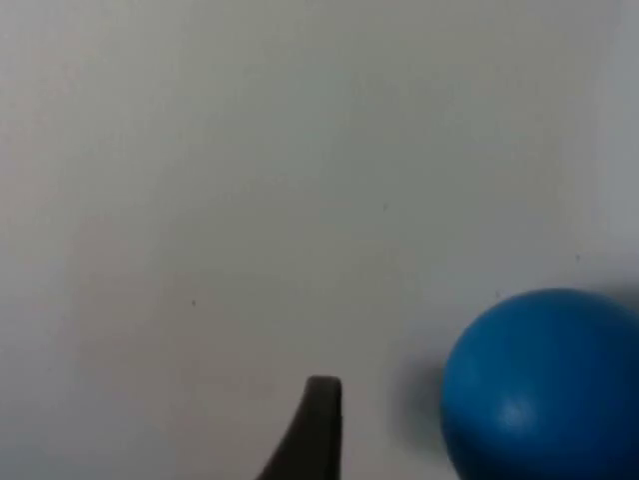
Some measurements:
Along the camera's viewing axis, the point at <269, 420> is 0.143 m out.
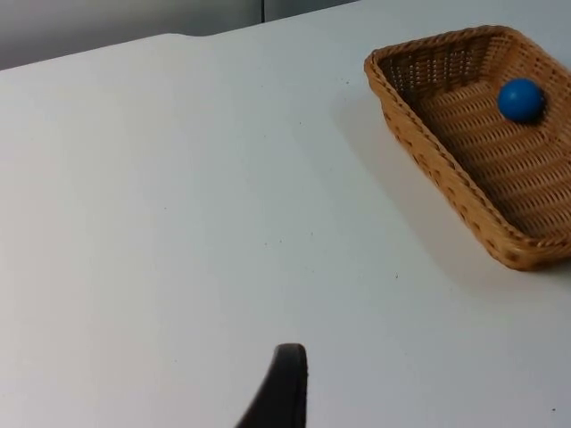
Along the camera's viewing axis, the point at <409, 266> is 0.494 m out.
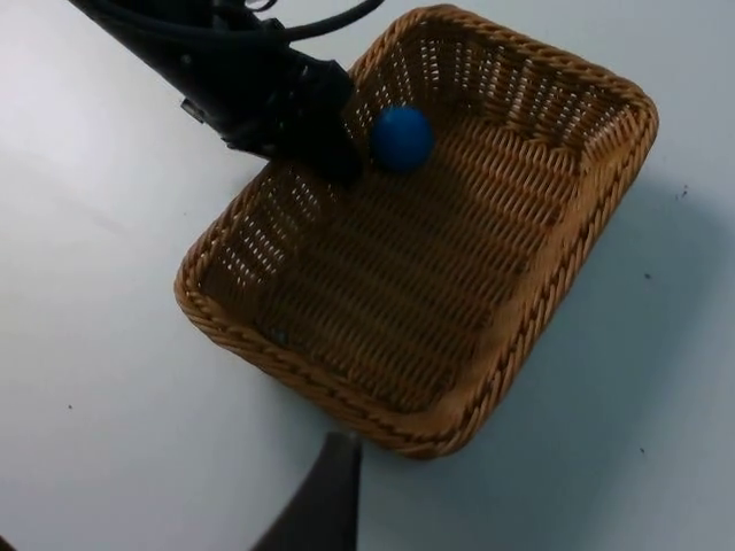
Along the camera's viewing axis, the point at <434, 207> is 0.489 m out.
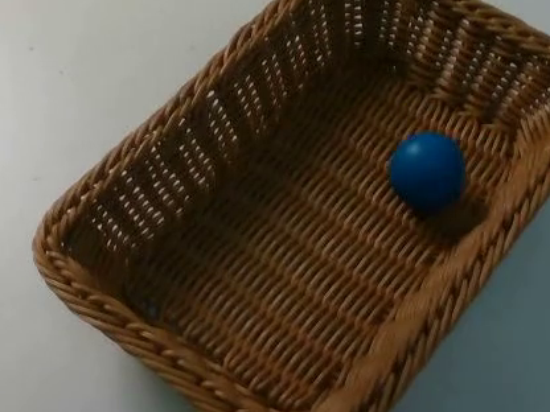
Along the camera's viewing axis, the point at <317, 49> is 0.530 m out.
